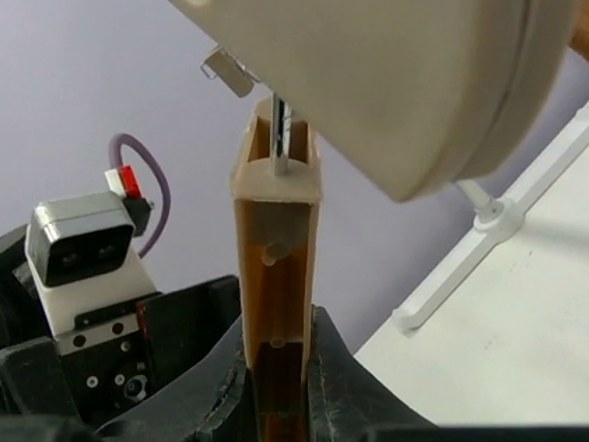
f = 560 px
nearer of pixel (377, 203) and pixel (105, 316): Pixel (105, 316).
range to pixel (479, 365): 55 cm.
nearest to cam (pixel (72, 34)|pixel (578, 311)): Pixel (578, 311).
